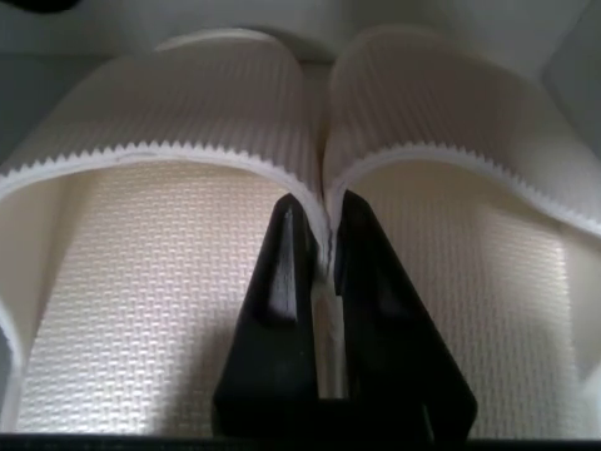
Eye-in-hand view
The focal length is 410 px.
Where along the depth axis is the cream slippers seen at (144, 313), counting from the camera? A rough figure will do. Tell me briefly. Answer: Depth: 13 centimetres.
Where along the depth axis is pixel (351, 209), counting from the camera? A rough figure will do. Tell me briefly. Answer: Depth: 11 centimetres.
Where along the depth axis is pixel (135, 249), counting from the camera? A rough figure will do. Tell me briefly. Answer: Depth: 14 centimetres.
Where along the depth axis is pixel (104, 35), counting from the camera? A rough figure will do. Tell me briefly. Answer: Depth: 19 centimetres.
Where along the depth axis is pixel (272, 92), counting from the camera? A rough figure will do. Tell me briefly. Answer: Depth: 14 centimetres.
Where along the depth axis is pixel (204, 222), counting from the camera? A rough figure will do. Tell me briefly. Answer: Depth: 14 centimetres.
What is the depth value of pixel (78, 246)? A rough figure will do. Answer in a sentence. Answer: Pixel (78, 246) sits about 14 centimetres away.
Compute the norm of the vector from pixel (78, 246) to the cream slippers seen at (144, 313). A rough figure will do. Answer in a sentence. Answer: My estimate is 3 centimetres.
